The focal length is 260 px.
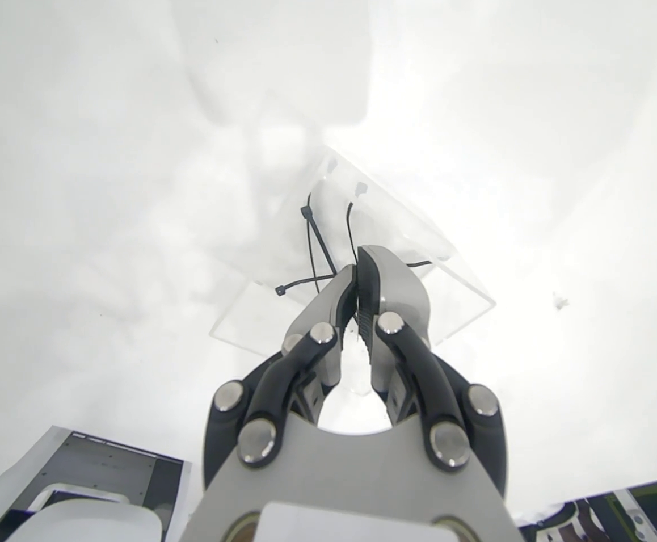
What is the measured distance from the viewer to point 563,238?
125 mm

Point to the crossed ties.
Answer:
(321, 240)

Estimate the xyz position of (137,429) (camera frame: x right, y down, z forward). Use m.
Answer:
(-0.184, 0.154, 0.278)

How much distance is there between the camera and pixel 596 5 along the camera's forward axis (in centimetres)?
7.4

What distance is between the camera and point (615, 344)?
17.0cm

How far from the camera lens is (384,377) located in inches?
3.46

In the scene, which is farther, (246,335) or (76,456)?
(76,456)

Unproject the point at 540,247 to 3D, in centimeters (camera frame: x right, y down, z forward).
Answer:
(12.0, -1.3, 13.0)

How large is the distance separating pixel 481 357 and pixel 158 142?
239mm

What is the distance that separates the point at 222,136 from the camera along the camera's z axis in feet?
0.367

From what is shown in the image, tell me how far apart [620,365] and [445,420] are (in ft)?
0.812

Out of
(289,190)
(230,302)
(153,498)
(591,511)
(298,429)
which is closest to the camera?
(298,429)

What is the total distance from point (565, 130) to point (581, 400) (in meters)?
0.253

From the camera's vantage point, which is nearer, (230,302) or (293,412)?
(293,412)

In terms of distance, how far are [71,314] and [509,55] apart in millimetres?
272

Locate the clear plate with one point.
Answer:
(424,255)

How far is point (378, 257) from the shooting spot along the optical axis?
0.112 meters

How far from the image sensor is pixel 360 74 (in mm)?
94

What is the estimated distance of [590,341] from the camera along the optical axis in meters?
0.170
